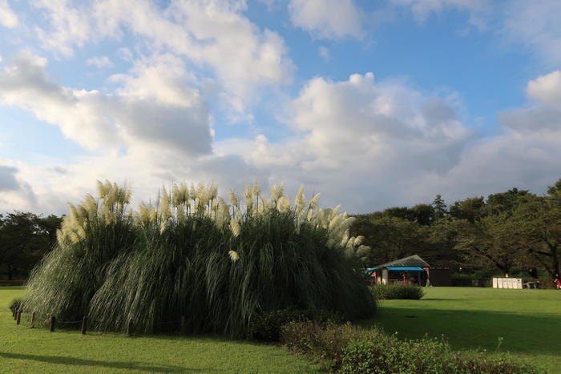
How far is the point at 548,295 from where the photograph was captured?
19656mm

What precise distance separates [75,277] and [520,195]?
5524 cm

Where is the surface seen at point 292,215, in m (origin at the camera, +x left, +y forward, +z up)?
(-0.25, 8.16, -0.55)

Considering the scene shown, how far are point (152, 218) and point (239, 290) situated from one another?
233cm

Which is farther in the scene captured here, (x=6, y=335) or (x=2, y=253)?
(x=2, y=253)

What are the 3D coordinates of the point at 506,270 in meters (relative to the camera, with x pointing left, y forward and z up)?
(-21.95, 40.03, -8.08)

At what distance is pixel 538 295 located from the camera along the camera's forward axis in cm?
1959

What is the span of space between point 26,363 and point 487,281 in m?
40.2

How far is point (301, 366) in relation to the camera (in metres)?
4.95

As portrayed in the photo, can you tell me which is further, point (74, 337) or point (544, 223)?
point (544, 223)

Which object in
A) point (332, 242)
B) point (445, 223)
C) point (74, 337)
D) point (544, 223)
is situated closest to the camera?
point (74, 337)

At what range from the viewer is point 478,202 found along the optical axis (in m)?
57.1

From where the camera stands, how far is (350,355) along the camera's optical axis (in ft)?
15.5

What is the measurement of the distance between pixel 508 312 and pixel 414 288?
494 centimetres

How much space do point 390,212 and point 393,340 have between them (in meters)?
57.0

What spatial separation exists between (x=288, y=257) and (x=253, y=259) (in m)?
0.60

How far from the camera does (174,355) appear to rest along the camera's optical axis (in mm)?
5391

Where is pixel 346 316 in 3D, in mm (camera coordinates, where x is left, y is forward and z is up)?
(-1210, 7555, -2376)

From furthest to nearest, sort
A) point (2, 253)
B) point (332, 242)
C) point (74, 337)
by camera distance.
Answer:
point (2, 253), point (332, 242), point (74, 337)

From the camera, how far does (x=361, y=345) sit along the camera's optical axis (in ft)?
15.3

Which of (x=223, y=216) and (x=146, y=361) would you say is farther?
(x=223, y=216)

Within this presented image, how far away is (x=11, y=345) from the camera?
20.1 ft

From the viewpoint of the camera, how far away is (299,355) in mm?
5438
